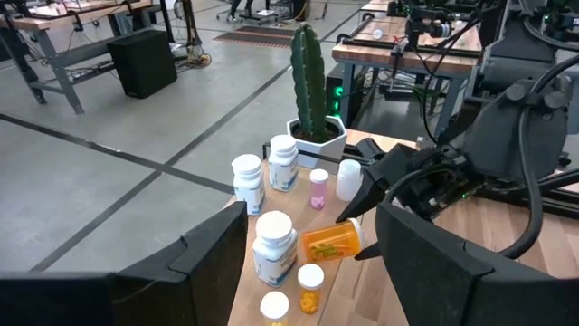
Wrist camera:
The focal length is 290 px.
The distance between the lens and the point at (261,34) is 5.1 m.
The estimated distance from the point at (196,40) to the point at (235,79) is 1.3 m.
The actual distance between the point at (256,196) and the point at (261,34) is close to 5.3 m.
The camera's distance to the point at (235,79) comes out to 3.6 m.
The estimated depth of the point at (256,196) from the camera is 0.4 m.
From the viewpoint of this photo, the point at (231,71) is 3.8 m away.
